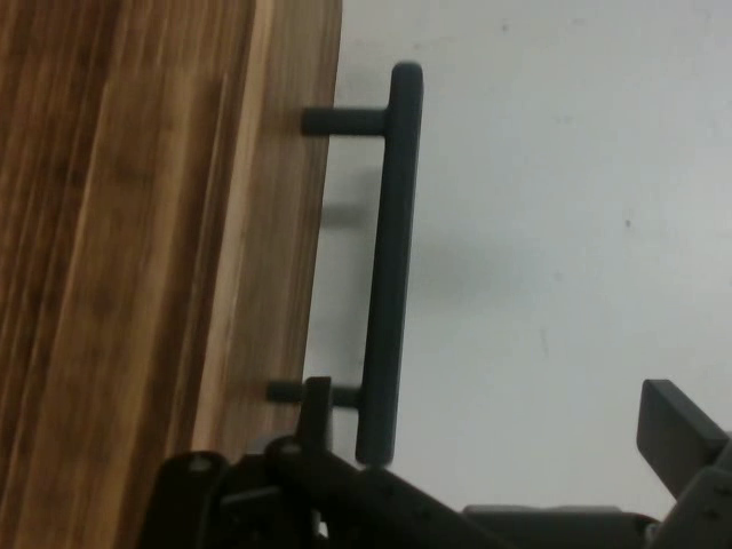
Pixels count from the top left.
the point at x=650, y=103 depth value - 0.36 m
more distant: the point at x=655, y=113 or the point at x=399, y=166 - the point at x=655, y=113
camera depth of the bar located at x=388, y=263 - 0.29 m
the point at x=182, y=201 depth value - 0.25 m
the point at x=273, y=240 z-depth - 0.29 m
